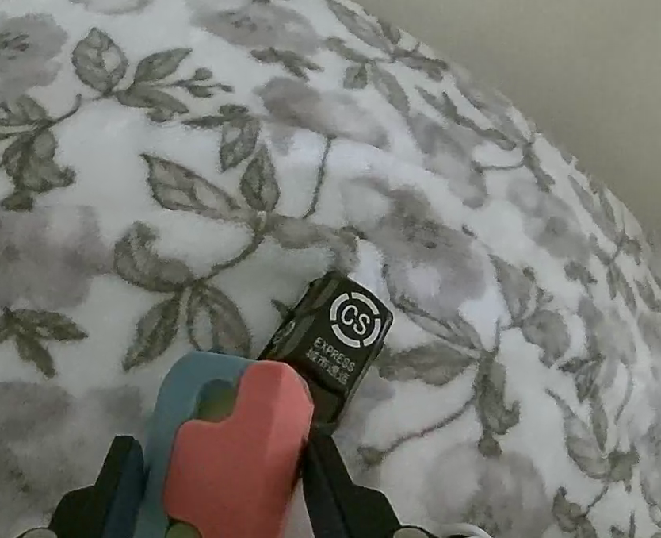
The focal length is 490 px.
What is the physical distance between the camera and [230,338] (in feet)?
0.514

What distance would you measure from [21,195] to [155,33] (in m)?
0.120

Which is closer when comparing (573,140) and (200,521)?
(200,521)

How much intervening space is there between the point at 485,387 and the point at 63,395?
16.3cm

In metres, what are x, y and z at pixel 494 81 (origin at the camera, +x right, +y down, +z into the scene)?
(0.140, -0.153, 0.365)

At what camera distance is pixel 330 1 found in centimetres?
30.3

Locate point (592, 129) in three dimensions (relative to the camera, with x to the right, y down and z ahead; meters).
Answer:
(0.234, -0.124, 0.371)

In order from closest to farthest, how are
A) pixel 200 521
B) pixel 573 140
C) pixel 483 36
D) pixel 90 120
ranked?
pixel 200 521, pixel 90 120, pixel 483 36, pixel 573 140

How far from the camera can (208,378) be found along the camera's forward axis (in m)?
0.116

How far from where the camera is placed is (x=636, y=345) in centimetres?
28.4

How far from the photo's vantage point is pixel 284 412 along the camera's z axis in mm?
111

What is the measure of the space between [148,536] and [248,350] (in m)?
0.070

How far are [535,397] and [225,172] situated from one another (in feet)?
0.556

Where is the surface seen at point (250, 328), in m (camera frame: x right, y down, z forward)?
(-0.027, 0.020, 0.162)

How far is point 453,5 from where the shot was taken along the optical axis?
1.080ft

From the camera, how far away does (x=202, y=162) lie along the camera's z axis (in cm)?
18.6

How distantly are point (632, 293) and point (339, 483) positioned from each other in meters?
0.312

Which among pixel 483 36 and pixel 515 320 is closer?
pixel 515 320

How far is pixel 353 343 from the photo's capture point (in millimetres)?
148

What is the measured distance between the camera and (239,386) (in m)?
0.112

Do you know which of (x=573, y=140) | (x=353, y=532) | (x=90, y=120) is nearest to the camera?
(x=353, y=532)
